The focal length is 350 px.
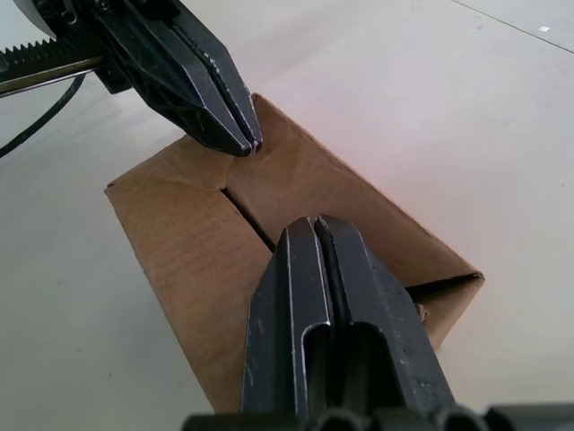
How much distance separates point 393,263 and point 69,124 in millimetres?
239

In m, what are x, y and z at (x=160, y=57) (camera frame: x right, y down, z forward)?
(-0.039, -0.049, 0.109)

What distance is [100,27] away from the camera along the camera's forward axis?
0.120 m

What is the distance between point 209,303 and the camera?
95 millimetres

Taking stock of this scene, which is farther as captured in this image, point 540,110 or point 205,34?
point 540,110

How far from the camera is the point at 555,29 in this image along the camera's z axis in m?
0.200

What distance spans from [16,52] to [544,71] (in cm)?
24.0

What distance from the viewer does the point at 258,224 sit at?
11.4 cm

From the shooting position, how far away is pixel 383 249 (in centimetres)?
9.3

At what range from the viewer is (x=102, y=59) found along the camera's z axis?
126mm

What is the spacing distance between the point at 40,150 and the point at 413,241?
0.241 m

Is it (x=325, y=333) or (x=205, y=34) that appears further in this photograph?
(x=205, y=34)

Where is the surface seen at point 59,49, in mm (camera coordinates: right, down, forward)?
(-80, -58, 123)

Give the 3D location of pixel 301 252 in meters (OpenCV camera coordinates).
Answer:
(0.004, 0.008, 0.077)

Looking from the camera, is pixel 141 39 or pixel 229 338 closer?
pixel 229 338

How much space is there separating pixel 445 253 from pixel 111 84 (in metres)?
0.136

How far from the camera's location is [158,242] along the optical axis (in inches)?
4.42

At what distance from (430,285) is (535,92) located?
148 mm

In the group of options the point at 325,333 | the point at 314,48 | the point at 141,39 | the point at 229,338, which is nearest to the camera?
the point at 325,333

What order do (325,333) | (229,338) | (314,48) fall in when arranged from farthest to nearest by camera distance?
1. (314,48)
2. (229,338)
3. (325,333)

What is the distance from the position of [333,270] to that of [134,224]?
7.8 cm

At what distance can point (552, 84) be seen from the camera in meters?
0.178

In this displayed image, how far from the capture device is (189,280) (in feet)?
0.334
